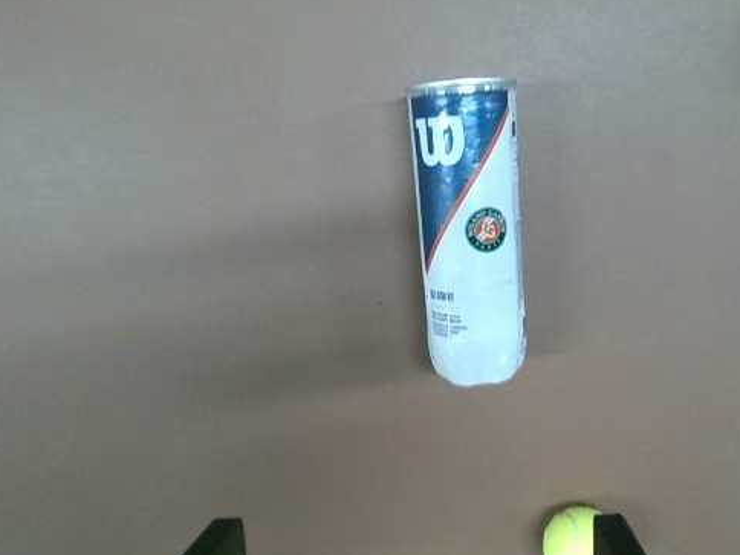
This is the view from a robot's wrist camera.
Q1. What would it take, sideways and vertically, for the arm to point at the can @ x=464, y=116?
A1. 1.6 centimetres right, 15.4 centimetres up.

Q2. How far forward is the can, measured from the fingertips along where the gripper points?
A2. 21.9 centimetres.

